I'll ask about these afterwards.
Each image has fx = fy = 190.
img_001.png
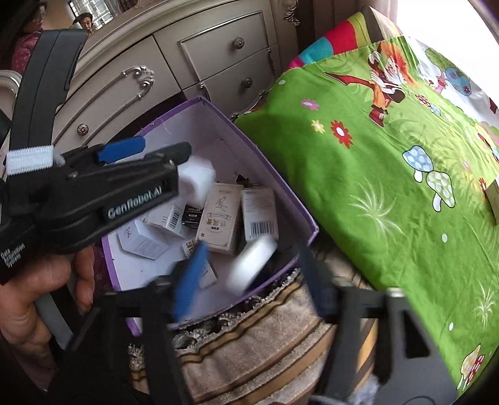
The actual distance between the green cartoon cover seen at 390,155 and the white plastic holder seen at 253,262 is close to 20.3 cm.
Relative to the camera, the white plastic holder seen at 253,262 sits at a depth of 20.0 cm.
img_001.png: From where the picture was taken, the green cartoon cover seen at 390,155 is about 18.2 cm away.
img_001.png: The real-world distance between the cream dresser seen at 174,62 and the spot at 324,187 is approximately 35.0 cm.
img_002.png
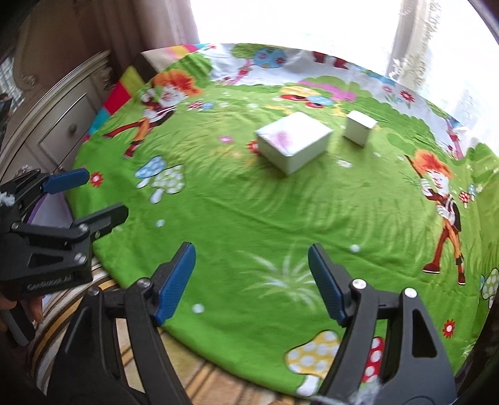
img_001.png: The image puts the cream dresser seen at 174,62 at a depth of 28.7 cm.
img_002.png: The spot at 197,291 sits 17.3 cm from the camera.
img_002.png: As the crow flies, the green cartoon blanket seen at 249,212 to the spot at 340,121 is 24.4 cm.
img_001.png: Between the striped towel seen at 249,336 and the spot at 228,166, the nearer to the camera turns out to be the striped towel seen at 249,336.
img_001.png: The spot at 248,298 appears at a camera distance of 15.0 cm.
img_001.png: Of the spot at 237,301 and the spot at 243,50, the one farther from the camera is the spot at 243,50.
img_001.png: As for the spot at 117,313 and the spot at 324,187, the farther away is the spot at 324,187.
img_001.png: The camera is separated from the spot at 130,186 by 7.6 cm.
